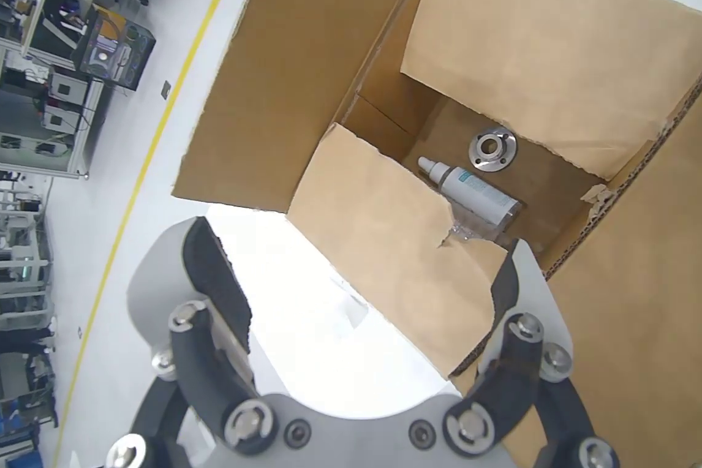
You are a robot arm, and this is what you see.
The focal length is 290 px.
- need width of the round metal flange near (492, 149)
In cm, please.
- I'd say 5.8 cm.
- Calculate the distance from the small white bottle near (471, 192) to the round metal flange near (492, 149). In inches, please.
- Roughly 2.8 in.
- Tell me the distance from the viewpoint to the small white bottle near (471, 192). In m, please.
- Depth: 0.347 m.
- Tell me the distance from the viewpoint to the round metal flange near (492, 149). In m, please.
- Its depth is about 0.368 m.
